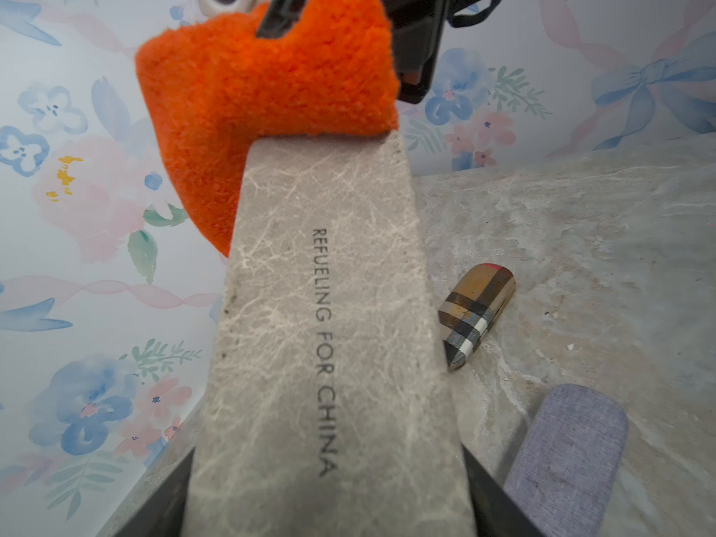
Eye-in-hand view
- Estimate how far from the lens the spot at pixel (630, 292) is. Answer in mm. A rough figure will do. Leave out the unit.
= 372
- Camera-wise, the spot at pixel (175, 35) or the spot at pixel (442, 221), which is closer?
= spot at pixel (175, 35)
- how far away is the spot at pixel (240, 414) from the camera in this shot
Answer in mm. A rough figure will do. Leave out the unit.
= 75
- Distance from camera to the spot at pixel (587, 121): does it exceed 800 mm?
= nope
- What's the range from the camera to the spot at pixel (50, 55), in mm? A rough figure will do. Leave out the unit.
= 408
